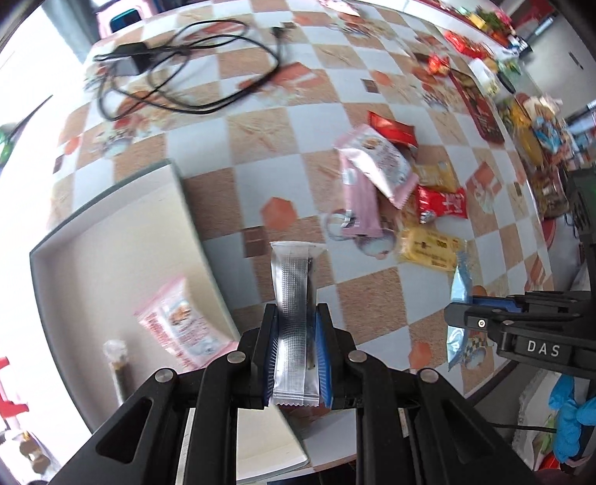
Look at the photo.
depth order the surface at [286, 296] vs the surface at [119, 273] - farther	the surface at [119, 273]
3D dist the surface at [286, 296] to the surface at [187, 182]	0.163 meters
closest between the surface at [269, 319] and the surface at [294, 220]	the surface at [269, 319]
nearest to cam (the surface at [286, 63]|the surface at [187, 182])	the surface at [187, 182]
